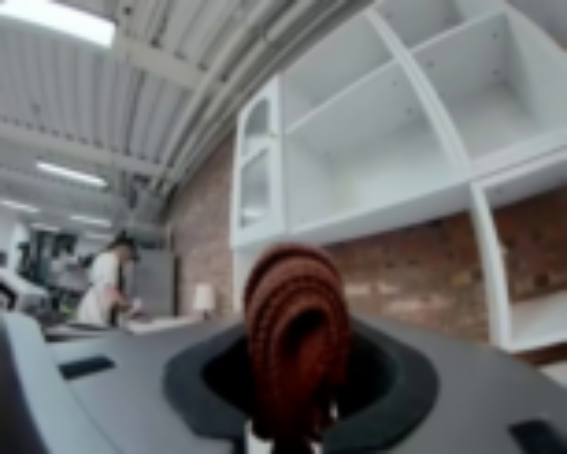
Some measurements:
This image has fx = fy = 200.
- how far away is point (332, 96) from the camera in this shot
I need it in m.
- The camera is 0.736 metres from point (332, 96).
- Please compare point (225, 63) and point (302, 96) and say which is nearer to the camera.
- Point (302, 96), it seems.
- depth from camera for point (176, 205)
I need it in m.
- Point (176, 205) sits about 3.121 metres away.
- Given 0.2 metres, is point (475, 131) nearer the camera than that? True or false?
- false
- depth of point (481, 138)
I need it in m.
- I'd estimate 0.345 metres.
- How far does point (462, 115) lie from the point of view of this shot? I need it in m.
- It's 0.380 metres away.
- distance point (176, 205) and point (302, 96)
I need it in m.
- I'd say 3.041 metres.
